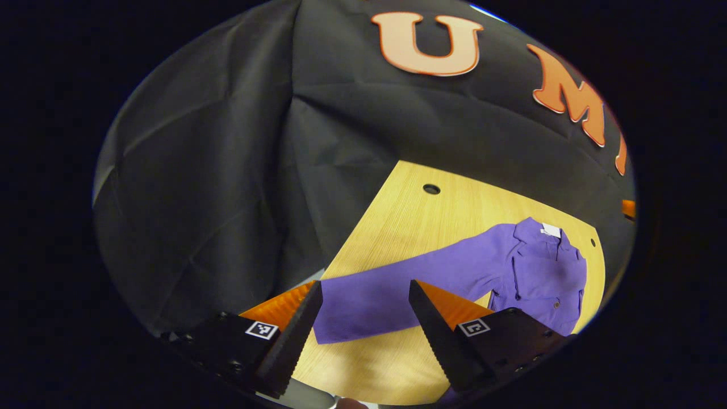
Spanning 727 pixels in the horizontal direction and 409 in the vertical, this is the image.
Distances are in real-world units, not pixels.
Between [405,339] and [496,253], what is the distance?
0.292 m

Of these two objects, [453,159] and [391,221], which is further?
[453,159]

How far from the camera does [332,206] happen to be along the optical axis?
0.796 metres

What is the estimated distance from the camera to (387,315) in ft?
0.756

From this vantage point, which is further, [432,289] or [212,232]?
[212,232]

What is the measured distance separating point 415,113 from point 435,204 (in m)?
0.333

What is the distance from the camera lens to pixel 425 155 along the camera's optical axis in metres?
0.600

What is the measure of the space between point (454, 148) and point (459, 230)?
0.328m

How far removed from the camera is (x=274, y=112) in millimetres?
475

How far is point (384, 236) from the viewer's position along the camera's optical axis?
0.369 meters

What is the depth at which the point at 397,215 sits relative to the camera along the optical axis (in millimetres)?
420

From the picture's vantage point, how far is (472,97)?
1.169 feet

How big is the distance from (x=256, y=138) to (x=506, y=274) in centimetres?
78.4

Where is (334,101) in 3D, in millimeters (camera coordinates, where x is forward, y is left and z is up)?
(535, 107, 433)

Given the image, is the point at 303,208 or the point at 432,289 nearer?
the point at 432,289

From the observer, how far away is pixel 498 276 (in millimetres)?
275

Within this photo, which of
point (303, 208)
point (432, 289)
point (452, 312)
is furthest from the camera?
point (303, 208)

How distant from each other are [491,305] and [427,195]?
1.193ft

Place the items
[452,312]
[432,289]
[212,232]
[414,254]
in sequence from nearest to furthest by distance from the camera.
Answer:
1. [452,312]
2. [432,289]
3. [414,254]
4. [212,232]

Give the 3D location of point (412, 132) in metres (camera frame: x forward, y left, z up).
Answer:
(0.546, -0.162, 0.290)

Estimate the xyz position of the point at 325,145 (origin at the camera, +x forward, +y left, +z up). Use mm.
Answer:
(654, 152, 280)

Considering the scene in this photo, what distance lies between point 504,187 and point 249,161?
34.77 inches

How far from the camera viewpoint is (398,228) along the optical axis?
0.387 metres
